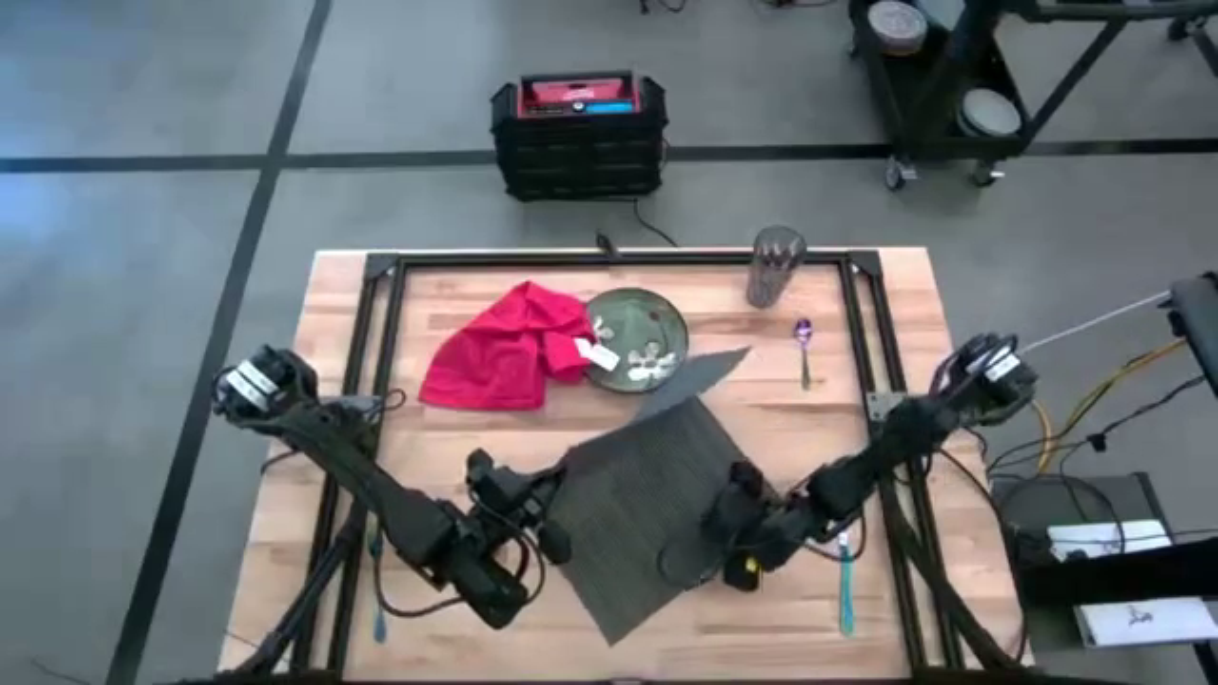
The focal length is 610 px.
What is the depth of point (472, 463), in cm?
81.8
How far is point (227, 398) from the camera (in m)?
0.66
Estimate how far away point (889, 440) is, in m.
0.72
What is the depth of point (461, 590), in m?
0.69
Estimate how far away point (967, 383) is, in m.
0.69
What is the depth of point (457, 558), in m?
0.69
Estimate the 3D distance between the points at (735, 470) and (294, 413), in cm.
62.6
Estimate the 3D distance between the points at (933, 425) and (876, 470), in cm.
10.0
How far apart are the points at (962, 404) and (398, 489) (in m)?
0.68
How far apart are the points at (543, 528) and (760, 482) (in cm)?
38.2
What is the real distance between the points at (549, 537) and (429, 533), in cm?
14.6
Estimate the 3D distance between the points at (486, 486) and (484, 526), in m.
0.05
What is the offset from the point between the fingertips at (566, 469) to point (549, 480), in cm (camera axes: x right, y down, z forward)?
-2.1, 1.0, -2.7
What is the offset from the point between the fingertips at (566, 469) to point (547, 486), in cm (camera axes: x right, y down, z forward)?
-2.3, 1.6, -3.5
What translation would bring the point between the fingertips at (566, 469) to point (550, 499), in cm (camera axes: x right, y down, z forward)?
-1.9, 3.7, -2.3
